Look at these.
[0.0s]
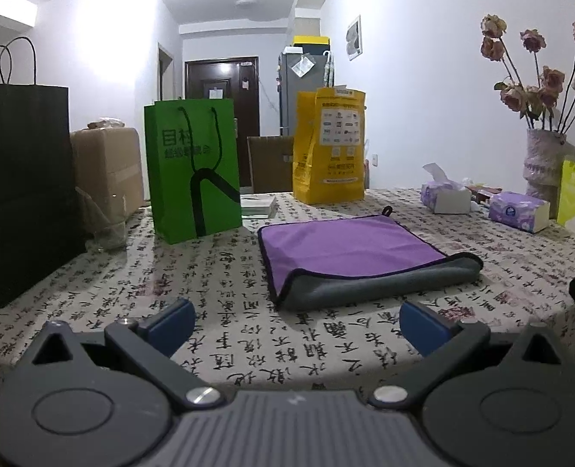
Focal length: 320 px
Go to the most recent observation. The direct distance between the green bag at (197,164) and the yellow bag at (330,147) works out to 36.0 centimetres.
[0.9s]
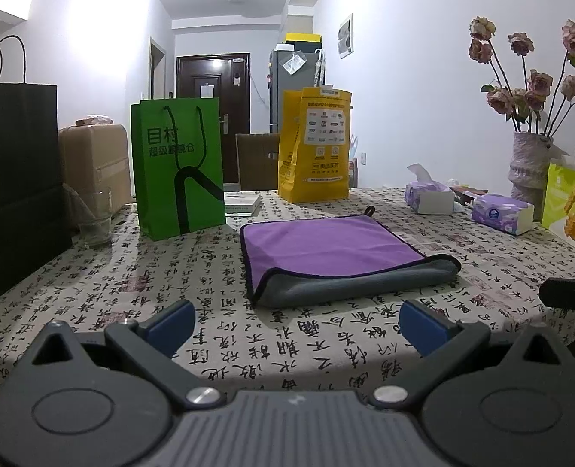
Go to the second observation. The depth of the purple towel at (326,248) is 53.7 centimetres.
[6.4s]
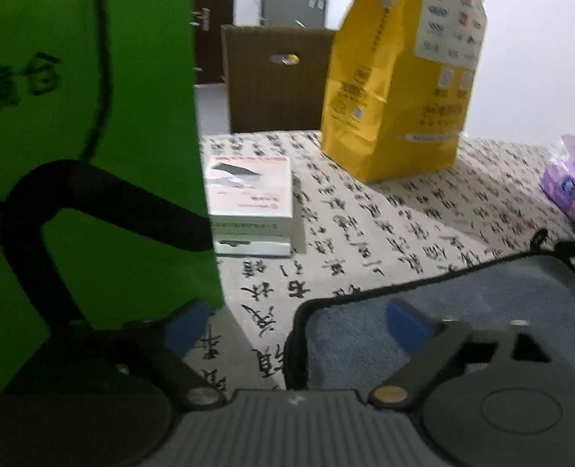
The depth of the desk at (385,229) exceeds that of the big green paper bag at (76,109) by 20.3 centimetres.
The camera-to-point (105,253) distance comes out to 13.7 centimetres.
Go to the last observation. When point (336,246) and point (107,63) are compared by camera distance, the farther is point (336,246).
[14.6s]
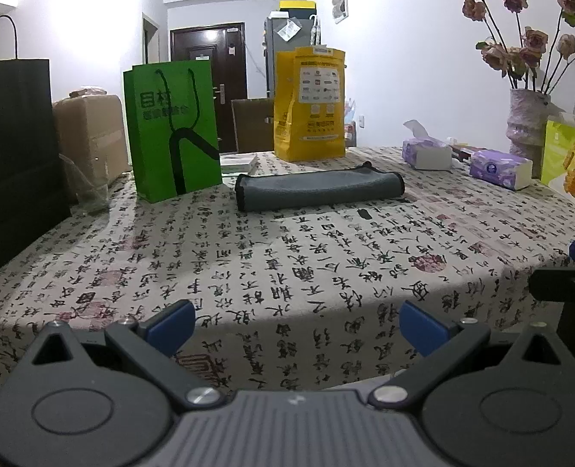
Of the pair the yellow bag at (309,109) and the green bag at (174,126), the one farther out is the yellow bag.
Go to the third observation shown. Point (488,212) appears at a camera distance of 33.6 centimetres.
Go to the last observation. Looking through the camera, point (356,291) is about 30.4 centimetres away.
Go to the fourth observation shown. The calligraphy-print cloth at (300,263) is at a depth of 36.0 centimetres.
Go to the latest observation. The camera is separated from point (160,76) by 52.0 centimetres.
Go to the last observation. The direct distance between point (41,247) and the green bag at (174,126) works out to 33.4 centimetres.
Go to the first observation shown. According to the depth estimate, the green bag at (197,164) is 58.7 centimetres from the camera.
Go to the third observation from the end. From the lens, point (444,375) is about 6.5 centimetres away.
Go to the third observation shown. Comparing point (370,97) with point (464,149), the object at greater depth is point (464,149).
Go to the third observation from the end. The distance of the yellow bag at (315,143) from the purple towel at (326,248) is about 36.5 centimetres.
